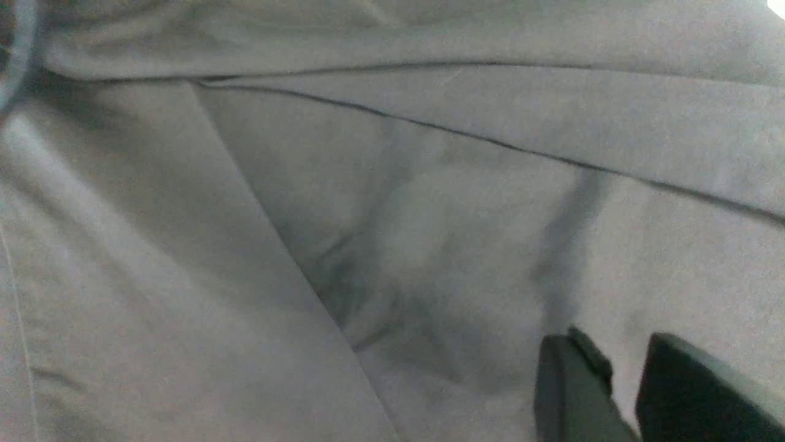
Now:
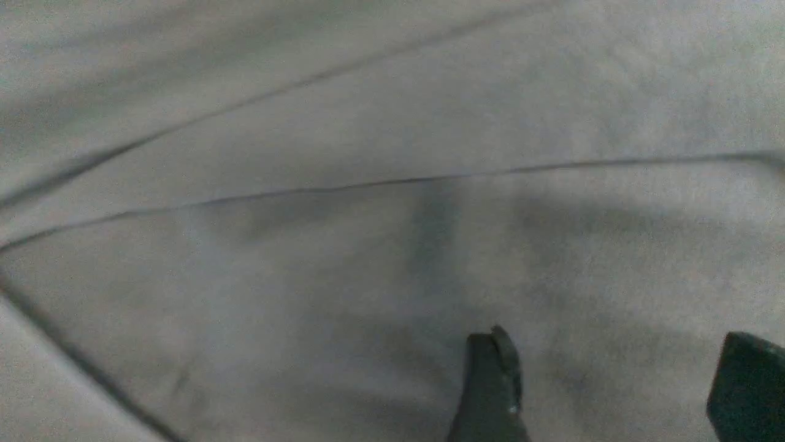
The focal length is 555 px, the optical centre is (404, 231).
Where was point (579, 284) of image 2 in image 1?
[664, 281]
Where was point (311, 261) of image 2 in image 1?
[477, 196]
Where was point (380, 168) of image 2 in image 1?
[557, 150]
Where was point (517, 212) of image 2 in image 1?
[642, 216]
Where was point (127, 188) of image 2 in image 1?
[357, 91]
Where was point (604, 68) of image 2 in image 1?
[737, 144]
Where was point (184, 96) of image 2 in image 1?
[432, 45]
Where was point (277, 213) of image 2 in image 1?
[466, 153]
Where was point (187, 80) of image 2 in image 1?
[439, 35]
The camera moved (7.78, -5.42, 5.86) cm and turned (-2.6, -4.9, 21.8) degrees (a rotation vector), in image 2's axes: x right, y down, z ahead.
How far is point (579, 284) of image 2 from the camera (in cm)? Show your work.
Match in image 1: (664, 281)
Lens distortion: small
Corrected for the turn = (664, 281) rotated by (2.6, 4.9, -21.8) degrees = (719, 144)
Parallax in x = 719 - 579 = 140 px
Pixels from centre = 719 - 404 = 315 px
Depth = (focal length × move right - pixels from centre × move ahead) / parallax = (555 × 7.78 - 315 × 5.86) / 140 = (4317.9 - 1845.9) / 140 = 2472 / 140 = 17.7 cm
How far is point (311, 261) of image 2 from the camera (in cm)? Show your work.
Match in image 1: (477, 196)
Lens distortion: small
Corrected for the turn = (477, 196) rotated by (2.6, 4.9, -21.8) degrees = (502, 136)
Parallax in x = 502 - 311 = 191 px
Pixels from centre = 502 - 404 = 98 px
Depth = (focal length × move right - pixels from centre × move ahead) / parallax = (555 × 7.78 - 98 × 5.86) / 191 = (4317.9 - 574.28) / 191 = 3743.62 / 191 = 19.6 cm
